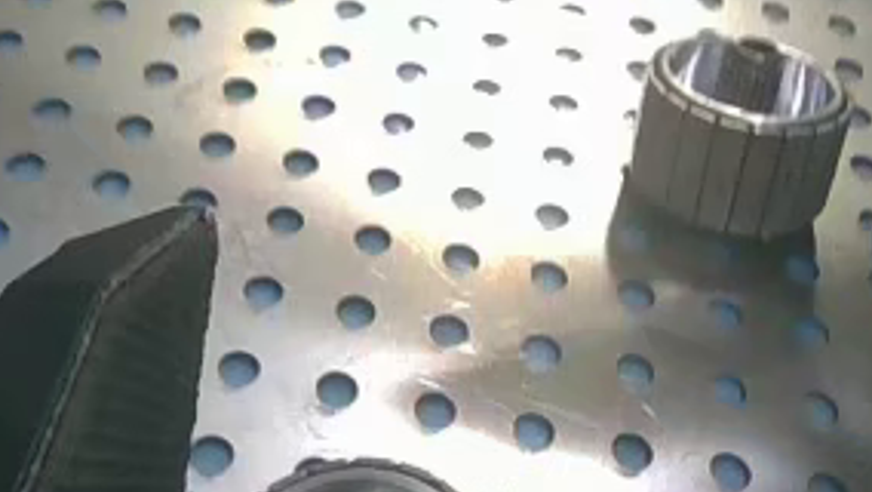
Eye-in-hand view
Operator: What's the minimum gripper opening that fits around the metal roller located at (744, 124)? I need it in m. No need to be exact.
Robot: 0.03 m.
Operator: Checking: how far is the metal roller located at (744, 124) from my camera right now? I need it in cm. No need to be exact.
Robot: 20 cm.
